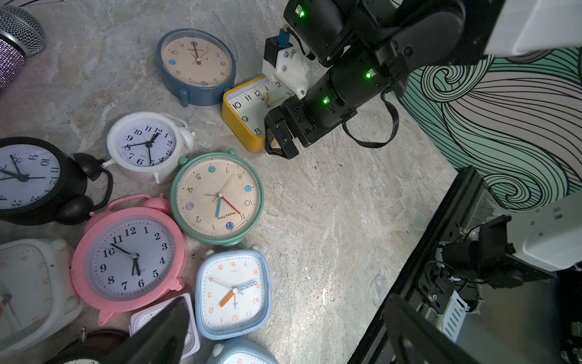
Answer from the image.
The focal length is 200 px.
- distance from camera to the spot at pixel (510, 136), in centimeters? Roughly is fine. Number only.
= 49
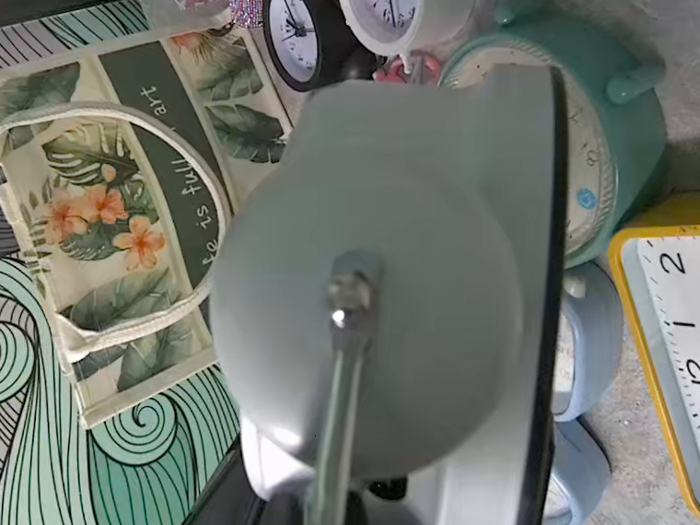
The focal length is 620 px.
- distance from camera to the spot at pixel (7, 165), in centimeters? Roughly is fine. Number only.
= 47
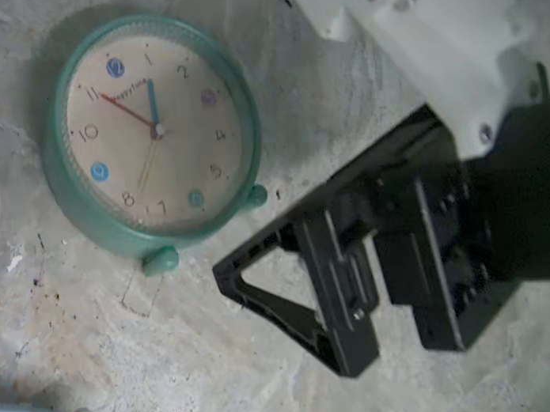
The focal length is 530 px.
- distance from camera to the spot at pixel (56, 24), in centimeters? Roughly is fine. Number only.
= 33
